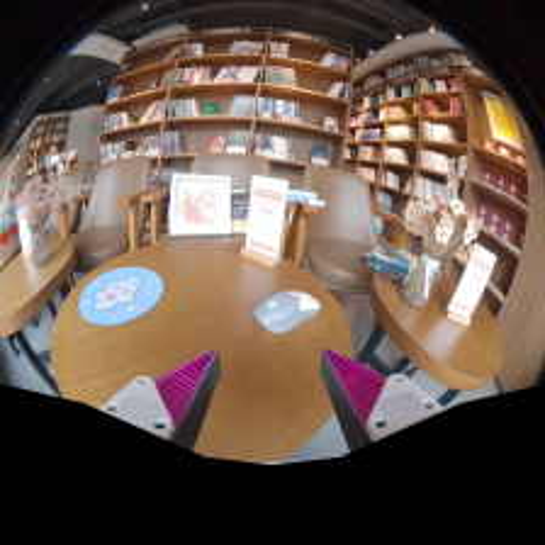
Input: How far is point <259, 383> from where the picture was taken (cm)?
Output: 25.1 centimetres.
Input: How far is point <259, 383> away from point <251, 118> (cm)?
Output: 196.2 centimetres
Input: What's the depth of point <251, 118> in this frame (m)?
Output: The camera is 1.508 metres from point <251, 118>.
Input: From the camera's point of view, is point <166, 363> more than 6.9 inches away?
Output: yes
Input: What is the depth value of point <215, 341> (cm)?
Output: About 30.3 centimetres.
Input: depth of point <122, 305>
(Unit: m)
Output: Its depth is about 0.320 metres.
